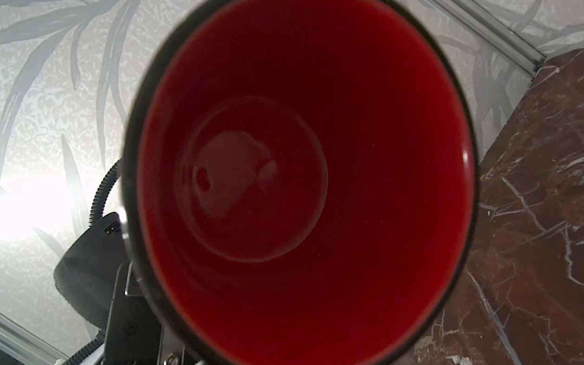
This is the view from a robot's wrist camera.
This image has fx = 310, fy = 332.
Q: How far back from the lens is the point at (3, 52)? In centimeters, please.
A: approximately 61.5 cm
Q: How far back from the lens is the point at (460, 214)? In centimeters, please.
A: approximately 8.0 cm
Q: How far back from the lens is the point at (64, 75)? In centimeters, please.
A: approximately 62.2 cm
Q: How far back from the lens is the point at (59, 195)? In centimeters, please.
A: approximately 64.6 cm
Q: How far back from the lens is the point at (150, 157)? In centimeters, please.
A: approximately 6.3 cm
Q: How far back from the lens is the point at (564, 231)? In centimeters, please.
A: approximately 35.1 cm
